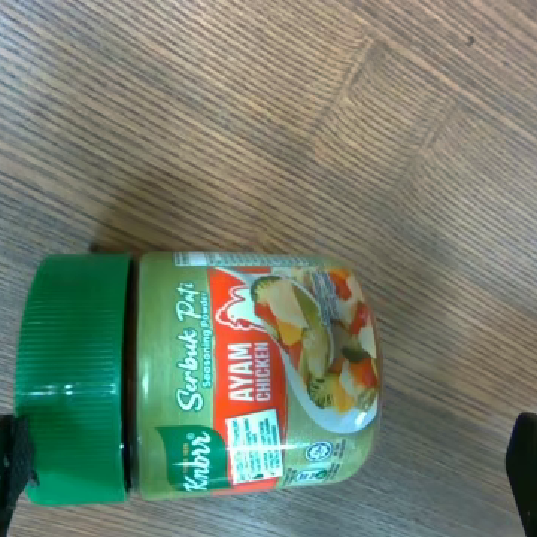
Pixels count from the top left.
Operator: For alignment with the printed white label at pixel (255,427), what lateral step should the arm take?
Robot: left by 0.2cm
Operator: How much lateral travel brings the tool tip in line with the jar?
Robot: left by 1.5cm
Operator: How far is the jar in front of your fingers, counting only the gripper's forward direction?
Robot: approximately 2.0cm
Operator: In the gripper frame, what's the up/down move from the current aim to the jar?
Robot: up by 0.1cm
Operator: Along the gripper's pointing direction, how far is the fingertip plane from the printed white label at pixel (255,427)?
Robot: approximately 1.6cm
